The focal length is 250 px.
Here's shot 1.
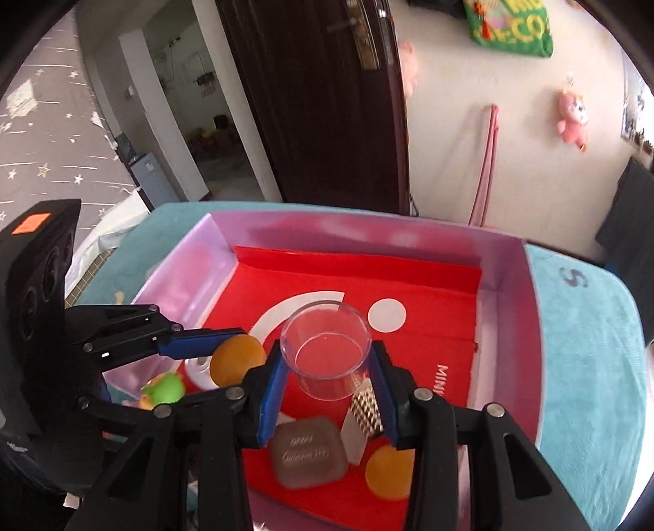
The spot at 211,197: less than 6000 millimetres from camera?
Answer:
yes
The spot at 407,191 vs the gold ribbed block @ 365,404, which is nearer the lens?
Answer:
gold ribbed block @ 365,404
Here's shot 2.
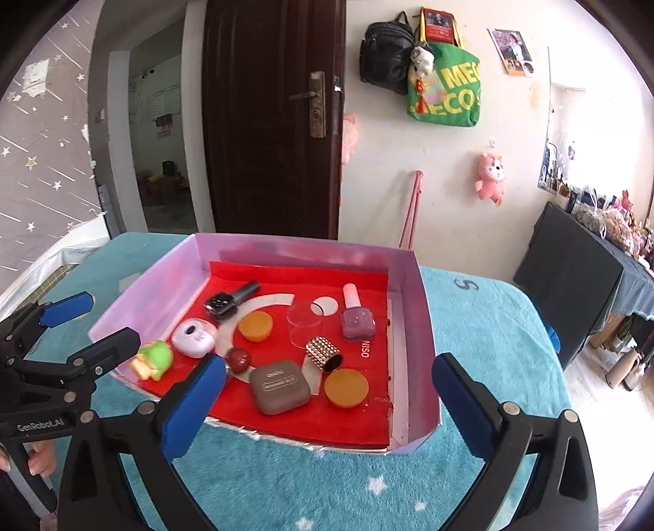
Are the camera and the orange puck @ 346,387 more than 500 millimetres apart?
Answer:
no
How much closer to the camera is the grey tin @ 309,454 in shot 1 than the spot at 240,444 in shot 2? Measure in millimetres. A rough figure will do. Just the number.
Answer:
36
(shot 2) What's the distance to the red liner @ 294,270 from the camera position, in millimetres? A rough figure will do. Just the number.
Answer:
321
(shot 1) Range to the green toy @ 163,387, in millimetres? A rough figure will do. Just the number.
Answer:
158
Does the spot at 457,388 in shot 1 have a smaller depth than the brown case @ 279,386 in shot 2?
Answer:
yes
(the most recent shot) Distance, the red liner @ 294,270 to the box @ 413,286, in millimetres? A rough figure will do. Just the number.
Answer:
149
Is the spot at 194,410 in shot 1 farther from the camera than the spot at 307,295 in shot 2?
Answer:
no
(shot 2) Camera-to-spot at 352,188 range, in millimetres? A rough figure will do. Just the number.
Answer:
1177
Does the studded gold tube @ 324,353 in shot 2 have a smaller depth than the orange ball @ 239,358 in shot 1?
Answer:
no
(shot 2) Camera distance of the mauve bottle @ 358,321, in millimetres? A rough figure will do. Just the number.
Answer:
256
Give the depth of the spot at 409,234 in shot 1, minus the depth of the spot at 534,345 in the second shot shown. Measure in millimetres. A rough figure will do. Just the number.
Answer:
-56
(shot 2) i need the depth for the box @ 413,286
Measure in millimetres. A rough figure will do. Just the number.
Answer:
264
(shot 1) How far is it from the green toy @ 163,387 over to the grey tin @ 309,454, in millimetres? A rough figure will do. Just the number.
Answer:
126
